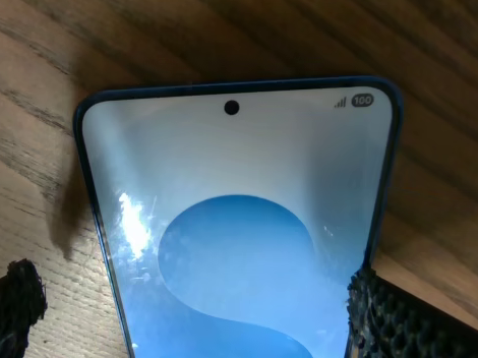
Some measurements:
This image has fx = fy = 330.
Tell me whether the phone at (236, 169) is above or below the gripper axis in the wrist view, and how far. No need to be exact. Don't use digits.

up by three centimetres

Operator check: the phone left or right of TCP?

right

